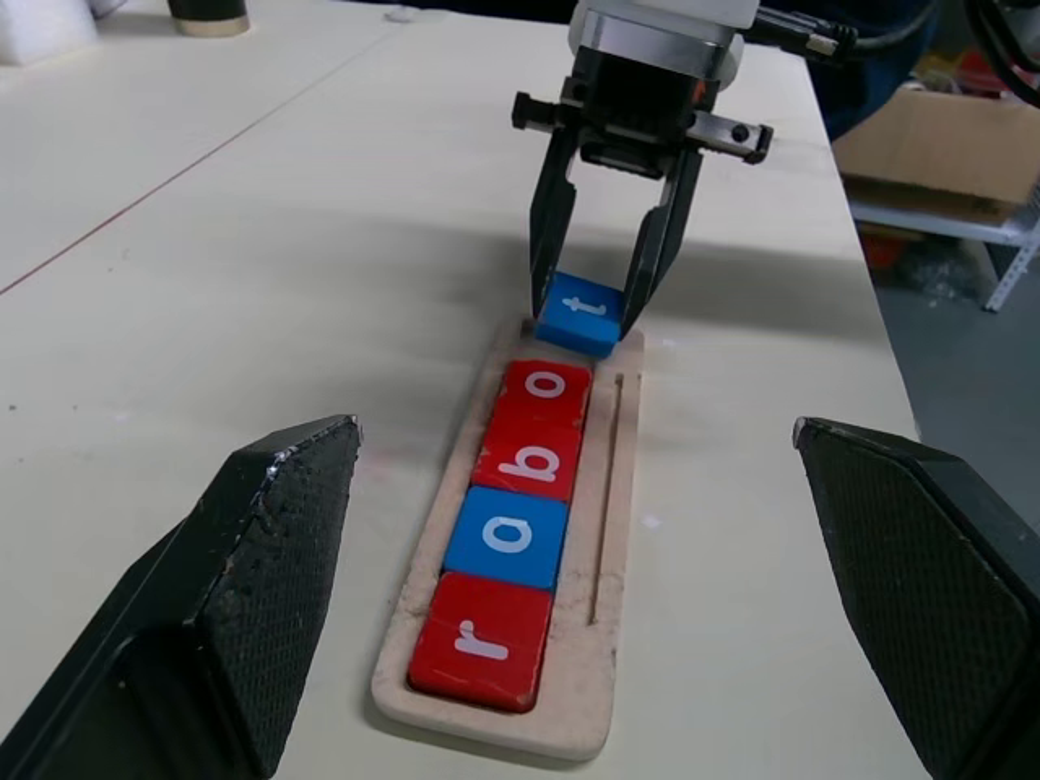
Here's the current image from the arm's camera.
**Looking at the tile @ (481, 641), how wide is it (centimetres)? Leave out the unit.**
3.2

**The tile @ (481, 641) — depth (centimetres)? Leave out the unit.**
16.5

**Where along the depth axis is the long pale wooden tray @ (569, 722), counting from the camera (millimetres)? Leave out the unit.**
156

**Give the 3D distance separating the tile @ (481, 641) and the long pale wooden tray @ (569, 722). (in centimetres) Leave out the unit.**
2.9

